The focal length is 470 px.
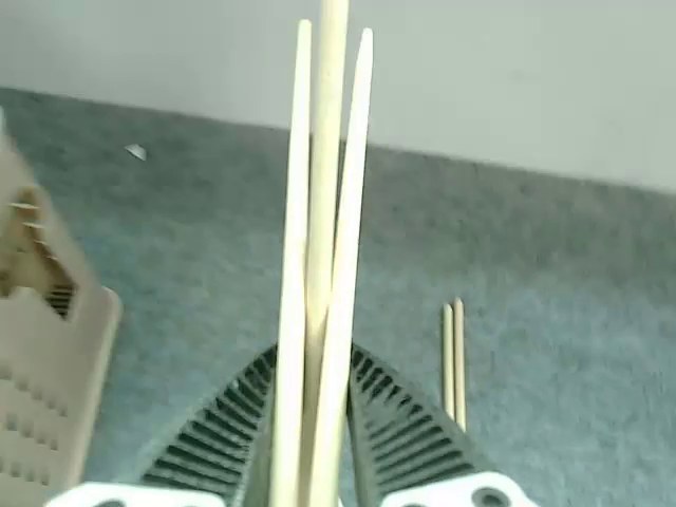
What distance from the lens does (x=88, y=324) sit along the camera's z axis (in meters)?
0.267

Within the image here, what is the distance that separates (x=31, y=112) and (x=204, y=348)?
0.243 meters

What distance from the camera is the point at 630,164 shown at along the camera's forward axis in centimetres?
41.6

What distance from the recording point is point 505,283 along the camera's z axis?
13.82 inches

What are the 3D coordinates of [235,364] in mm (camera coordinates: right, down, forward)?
(-72, 69, 296)

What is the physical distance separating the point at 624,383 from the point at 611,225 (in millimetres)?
134

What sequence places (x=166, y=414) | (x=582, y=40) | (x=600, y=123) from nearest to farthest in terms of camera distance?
(x=166, y=414) → (x=582, y=40) → (x=600, y=123)

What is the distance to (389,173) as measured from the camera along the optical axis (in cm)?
38.9

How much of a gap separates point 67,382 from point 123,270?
9.0 centimetres

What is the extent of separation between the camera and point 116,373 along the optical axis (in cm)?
28.4

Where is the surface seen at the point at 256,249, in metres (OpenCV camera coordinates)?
(-0.067, -0.003, 0.337)

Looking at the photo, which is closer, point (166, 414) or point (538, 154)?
point (166, 414)

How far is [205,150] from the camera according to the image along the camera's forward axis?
1.232 ft

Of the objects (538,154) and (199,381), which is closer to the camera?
(199,381)

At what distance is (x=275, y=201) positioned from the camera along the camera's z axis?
36.0cm

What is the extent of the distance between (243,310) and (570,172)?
30.4cm

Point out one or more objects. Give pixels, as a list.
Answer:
- held chopsticks (322, 211)

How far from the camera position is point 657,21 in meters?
0.307
